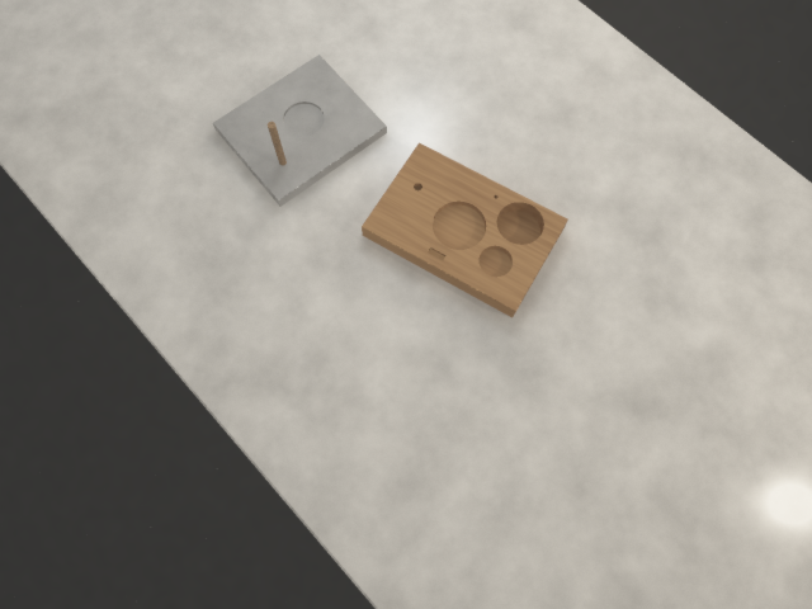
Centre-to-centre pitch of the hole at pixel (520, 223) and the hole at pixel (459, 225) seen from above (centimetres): 6
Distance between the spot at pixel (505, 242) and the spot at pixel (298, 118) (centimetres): 26
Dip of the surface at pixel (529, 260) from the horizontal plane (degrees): 0
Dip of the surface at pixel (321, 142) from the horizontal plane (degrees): 0
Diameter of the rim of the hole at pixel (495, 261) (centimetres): 3
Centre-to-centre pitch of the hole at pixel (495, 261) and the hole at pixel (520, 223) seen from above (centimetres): 5
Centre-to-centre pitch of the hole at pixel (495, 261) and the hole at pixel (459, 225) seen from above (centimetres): 5
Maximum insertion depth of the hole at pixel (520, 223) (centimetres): 2
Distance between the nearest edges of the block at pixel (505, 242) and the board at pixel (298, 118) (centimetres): 4
